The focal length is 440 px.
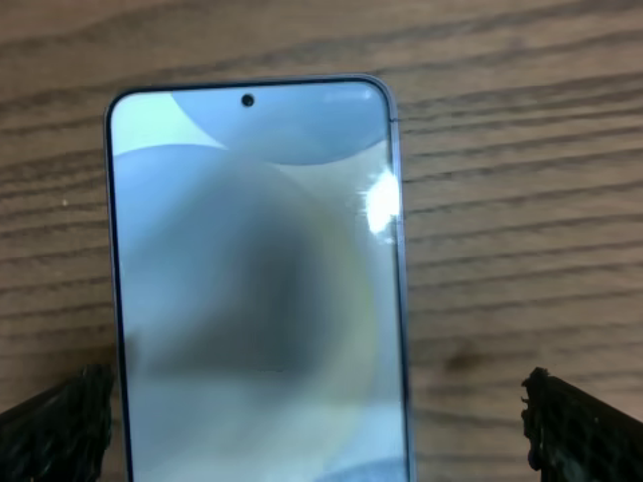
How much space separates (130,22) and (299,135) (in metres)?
0.056

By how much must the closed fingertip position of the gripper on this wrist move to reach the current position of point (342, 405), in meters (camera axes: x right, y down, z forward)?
(0.006, 0.012, 0.026)

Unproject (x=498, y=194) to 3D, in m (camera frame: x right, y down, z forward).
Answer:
(0.050, -0.013, 0.123)

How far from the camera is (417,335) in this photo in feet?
0.401

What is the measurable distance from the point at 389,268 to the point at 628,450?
2.64 inches

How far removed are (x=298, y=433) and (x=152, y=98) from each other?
101 millimetres

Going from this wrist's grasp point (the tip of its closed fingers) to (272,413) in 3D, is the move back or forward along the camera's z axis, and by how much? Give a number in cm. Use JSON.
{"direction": "forward", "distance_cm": 2.5}

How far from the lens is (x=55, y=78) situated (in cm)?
11.9

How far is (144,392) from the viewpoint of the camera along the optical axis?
120mm

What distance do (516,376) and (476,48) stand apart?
9.4 cm

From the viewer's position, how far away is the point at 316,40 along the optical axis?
121 mm

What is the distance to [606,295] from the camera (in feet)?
0.407

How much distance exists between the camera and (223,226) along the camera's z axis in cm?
12.0

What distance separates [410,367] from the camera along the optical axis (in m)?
0.122

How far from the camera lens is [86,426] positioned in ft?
0.281

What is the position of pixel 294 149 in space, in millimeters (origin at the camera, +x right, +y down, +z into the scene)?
(-8, -25, 120)

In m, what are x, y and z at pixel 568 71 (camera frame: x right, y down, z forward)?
(0.071, -0.049, 0.124)

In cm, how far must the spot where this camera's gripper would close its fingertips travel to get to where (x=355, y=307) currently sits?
3.2

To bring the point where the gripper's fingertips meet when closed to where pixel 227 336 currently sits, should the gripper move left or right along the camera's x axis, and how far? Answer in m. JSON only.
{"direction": "left", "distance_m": 0.026}

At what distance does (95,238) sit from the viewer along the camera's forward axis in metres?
0.119

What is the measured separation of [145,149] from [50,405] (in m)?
0.069

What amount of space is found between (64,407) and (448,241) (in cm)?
9.8
